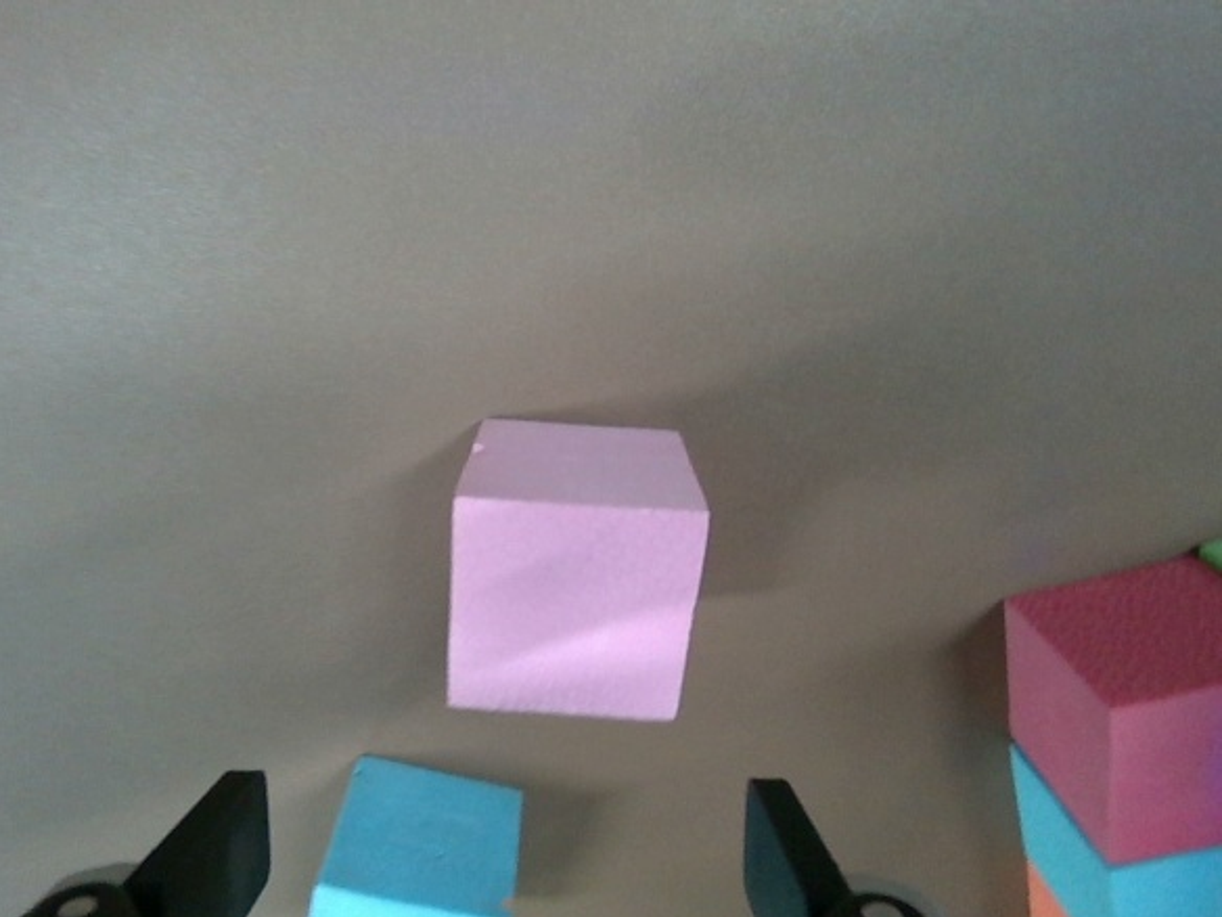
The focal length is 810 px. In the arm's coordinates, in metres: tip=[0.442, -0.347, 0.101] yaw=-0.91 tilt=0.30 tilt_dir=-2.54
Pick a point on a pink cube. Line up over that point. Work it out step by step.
Pink cube: at (576, 572)
Where the gripper would land: (521, 683)
Error right in the picture ≈ 0.015 m
Error up in the picture ≈ 0.032 m
Picture right, in the arm's axes = (cos(yaw), sin(yaw)) = (cos(-0.91), sin(-0.91)) = (0.614, -0.790)
Picture up, in the arm's axes = (-sin(yaw), cos(yaw)) = (0.790, 0.614)
Move = error right × picture right + error up × picture up = 0.015 × (0.614, -0.790) + 0.032 × (0.790, 0.614) = (0.034, 0.008) m
Target = tip + move = (0.442, -0.347) + (0.034, 0.008) = (0.476, -0.339) m
Distance to move = √(0.034² + 0.008²) = 0.035 m
Lined up before the move (within 0.02 m)? 0.035 ≥ 0.02, so no
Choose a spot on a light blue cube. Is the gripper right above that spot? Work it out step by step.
Light blue cube: at (411, 880)
Where the gripper would land: (521, 683)
Error right in the picture ≈ -0.039 m
Error up in the picture ≈ -0.084 m
Picture right, in the arm's axes = (cos(yaw), sin(yaw)) = (cos(-0.91), sin(-0.91)) = (0.614, -0.790)
Picture up, in the arm's axes = (-sin(yaw), cos(yaw)) = (0.790, 0.614)
Move = error right × picture right + error up × picture up = -0.039 × (0.614, -0.790) + (-0.084) × (0.790, 0.614) = (-0.090, -0.021) m
Target = tip + move = (0.442, -0.347) + (-0.090, -0.021) = (0.352, -0.368) m
Distance to move = √((-0.090)² + (-0.021)²) = 0.092 m
Lined up (within 0.02 m)? 0.092 ≥ 0.02, so no
